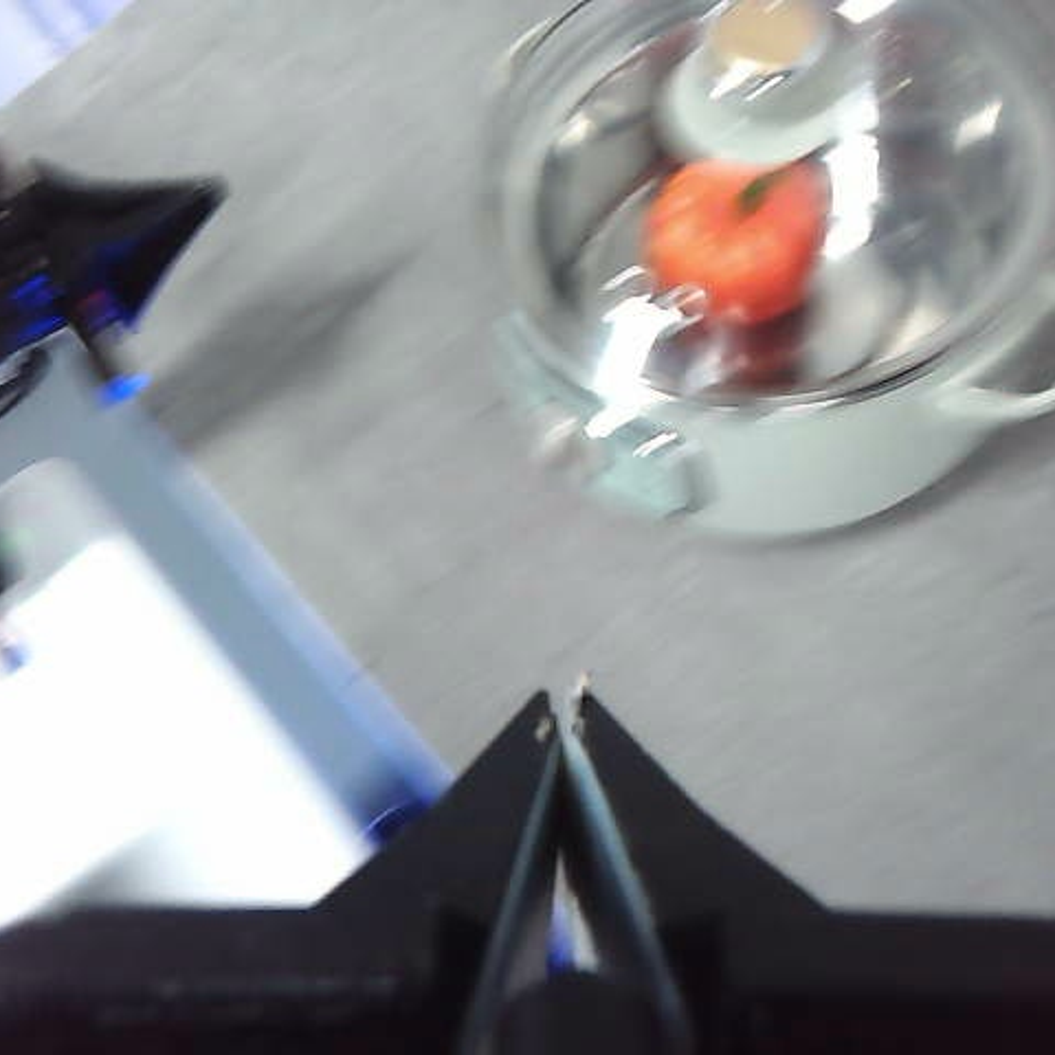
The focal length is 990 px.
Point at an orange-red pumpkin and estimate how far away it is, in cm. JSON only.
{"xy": [733, 238], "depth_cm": 43.5}
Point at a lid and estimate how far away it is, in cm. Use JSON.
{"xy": [941, 132], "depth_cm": 46.0}
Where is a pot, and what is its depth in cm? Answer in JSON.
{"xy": [812, 473], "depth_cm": 40.7}
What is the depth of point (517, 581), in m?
0.51
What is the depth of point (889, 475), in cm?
42.5
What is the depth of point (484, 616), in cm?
50.9
